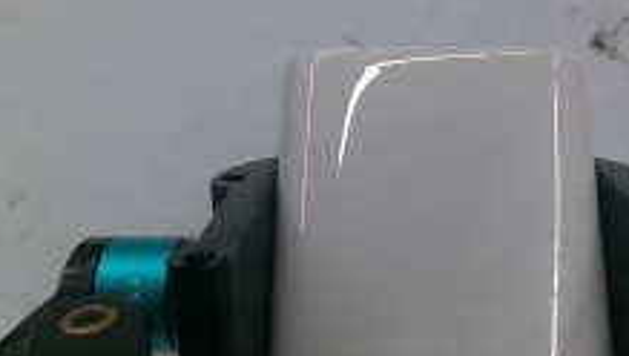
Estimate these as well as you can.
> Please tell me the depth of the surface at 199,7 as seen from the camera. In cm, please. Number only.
16.2
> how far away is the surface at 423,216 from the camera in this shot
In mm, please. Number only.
77
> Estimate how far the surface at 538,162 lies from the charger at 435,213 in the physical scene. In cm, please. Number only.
1.5
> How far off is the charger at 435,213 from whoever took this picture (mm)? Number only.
77
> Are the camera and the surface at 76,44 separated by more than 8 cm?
yes
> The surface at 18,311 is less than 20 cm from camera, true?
yes
